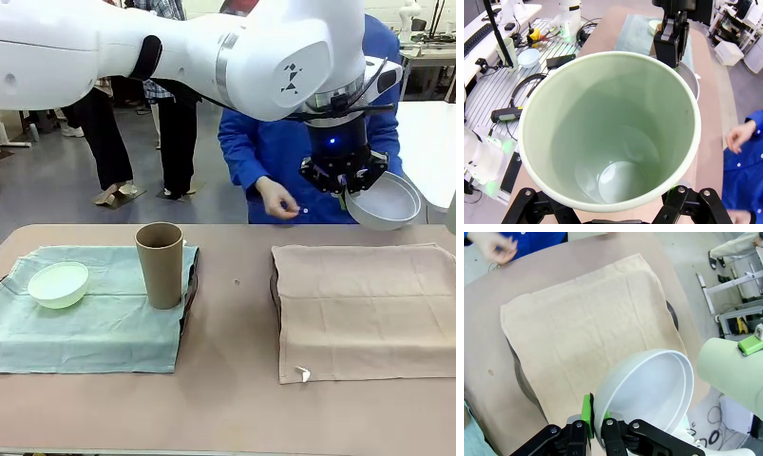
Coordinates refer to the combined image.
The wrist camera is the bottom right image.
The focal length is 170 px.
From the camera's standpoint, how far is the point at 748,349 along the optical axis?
0.134m

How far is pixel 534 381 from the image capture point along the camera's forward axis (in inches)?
13.52

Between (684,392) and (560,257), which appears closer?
(684,392)

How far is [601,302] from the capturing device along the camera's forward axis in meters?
0.396

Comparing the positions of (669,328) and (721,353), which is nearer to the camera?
(721,353)

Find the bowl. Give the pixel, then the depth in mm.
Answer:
(650, 391), 162 mm

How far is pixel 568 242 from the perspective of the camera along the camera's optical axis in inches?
15.09

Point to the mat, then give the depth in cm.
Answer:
[590,330], 38.9 cm

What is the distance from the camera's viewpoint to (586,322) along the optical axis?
1.269 feet

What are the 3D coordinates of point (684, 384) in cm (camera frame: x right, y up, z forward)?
(7.5, -3.7, 15.6)

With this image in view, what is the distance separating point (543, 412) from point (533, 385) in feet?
0.211

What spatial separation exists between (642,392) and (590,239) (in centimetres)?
42.5

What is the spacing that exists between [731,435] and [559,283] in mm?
2906

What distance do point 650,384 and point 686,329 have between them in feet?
1.266

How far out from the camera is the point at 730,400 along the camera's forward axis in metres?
1.554

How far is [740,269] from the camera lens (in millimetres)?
2009

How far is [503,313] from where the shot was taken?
1.108 ft

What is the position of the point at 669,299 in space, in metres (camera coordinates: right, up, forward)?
(0.176, 0.142, 0.466)

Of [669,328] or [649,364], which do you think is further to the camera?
[669,328]
